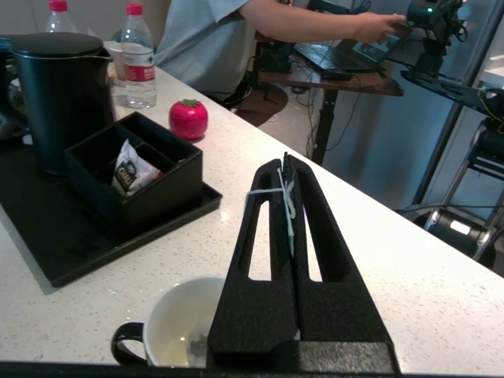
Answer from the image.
Prompt: To move the kettle toward the middle of the image, do I slide it right or left?
Response: Right

Prompt: Does dragging the kettle rightward take it away from the middle of the image?
Response: No

